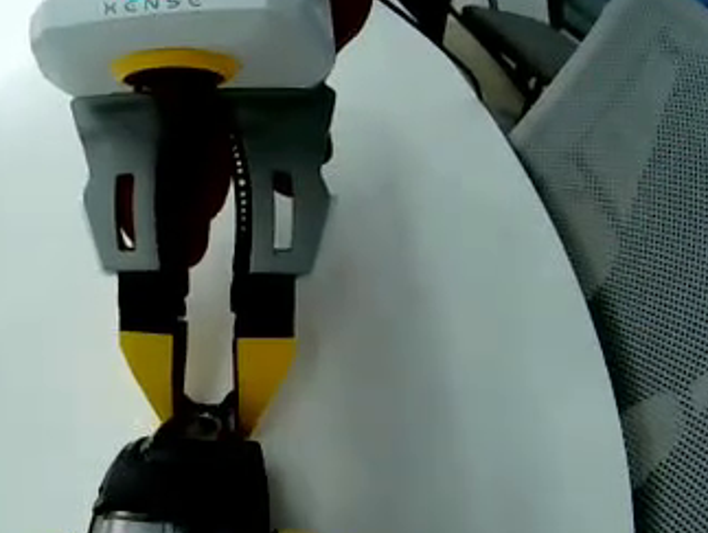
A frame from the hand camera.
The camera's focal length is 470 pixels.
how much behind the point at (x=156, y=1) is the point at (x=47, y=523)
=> 6.2 centimeters
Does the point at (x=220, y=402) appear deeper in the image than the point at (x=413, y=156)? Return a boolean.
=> false
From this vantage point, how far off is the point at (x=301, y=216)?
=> 15.5 centimeters
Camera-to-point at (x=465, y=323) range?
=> 23.0 centimeters
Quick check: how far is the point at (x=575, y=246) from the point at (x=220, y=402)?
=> 28.7 centimeters
